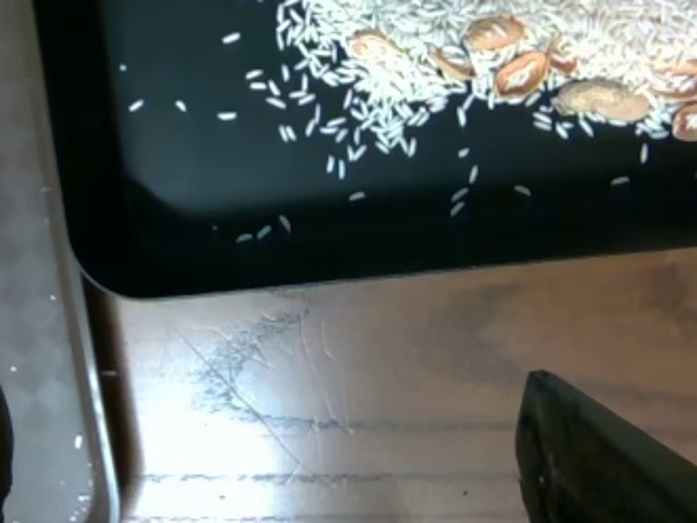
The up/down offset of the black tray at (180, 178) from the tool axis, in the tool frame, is 0.035 meters down.
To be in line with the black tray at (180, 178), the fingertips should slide 0.028 meters left.
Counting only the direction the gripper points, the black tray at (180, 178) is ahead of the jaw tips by 0.165 meters.
